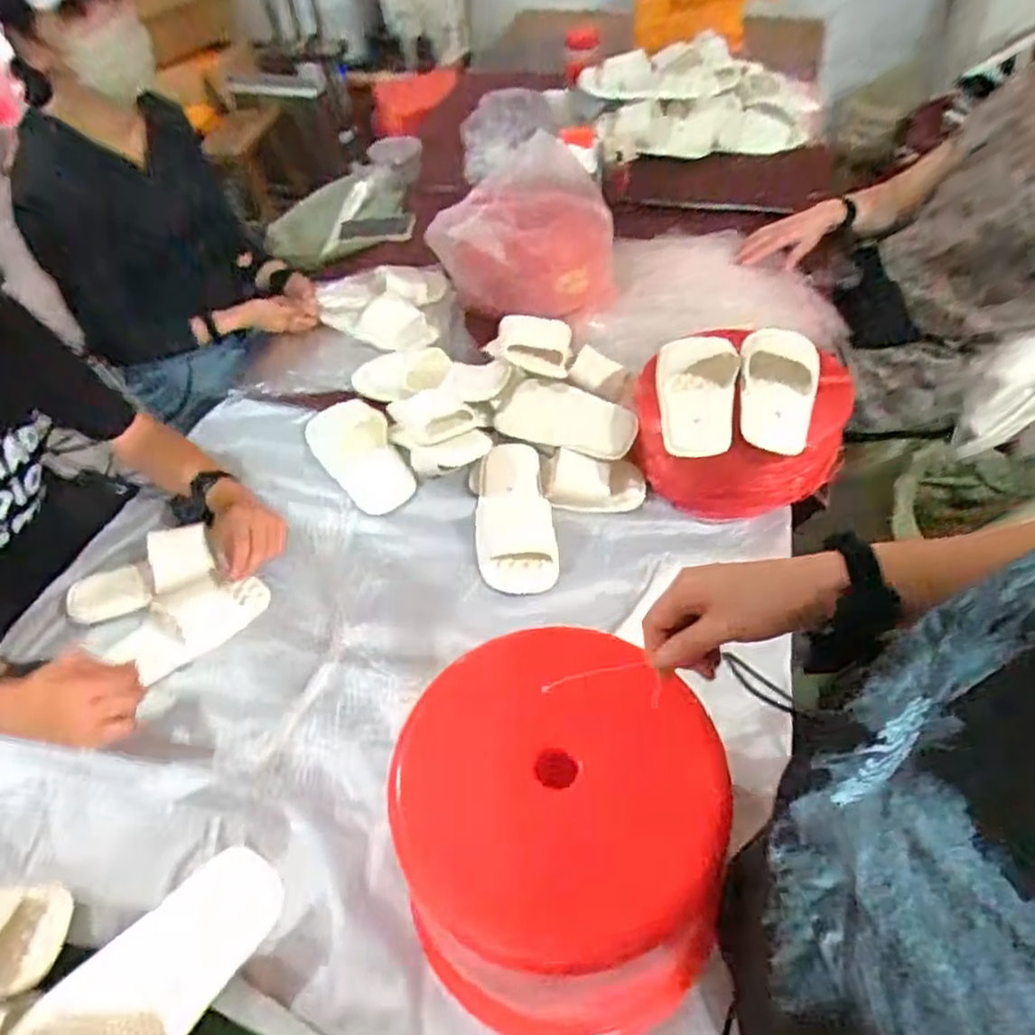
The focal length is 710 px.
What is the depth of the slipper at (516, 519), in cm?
98.1
